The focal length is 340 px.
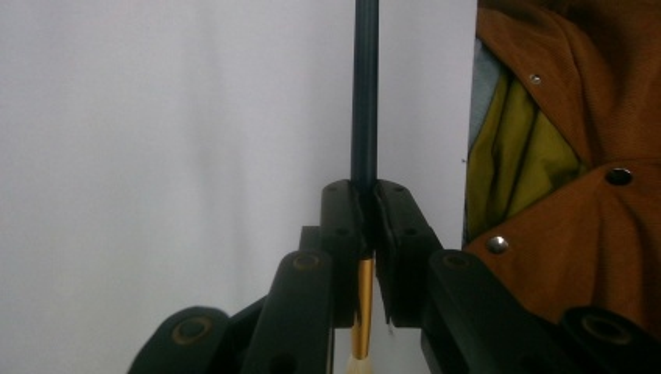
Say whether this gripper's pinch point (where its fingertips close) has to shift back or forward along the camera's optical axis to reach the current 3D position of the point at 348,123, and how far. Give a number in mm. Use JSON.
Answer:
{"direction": "forward", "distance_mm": 72}

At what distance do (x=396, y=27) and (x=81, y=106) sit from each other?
0.552ft

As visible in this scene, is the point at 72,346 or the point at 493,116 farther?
the point at 493,116

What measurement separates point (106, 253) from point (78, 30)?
0.107m

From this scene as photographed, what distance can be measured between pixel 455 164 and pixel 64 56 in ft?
0.682

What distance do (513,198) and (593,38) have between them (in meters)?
0.151

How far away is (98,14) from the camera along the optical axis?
0.530 feet

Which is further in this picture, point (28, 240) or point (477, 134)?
point (477, 134)

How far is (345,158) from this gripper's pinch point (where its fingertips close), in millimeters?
74

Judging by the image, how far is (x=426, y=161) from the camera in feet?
0.636

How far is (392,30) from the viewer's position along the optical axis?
193mm

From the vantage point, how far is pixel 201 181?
16.9cm

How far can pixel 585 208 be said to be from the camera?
0.238m

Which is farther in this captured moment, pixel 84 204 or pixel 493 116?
pixel 493 116

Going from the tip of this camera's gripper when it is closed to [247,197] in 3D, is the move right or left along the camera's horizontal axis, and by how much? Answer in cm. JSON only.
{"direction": "left", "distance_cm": 5.3}

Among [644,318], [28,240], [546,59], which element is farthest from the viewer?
[546,59]

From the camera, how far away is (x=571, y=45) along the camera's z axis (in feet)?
0.898

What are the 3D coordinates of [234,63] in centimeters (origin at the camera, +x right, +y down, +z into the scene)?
(-5.0, -6.4, 17.4)

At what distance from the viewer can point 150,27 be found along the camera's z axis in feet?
0.546

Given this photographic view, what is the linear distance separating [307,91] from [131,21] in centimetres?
9.2

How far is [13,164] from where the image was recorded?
5.98 inches

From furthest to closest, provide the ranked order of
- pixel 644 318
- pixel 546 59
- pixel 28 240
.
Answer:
pixel 546 59 > pixel 644 318 > pixel 28 240

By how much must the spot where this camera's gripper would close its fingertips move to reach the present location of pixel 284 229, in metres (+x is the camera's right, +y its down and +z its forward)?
(-0.034, 0.015, 0.063)

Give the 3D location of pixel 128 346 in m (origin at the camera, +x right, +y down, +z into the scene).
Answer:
(-0.096, 0.076, 0.159)

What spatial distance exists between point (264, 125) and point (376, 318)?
12.0cm

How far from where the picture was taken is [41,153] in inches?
6.08

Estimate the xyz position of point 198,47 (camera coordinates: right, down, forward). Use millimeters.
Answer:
(-67, -71, 171)
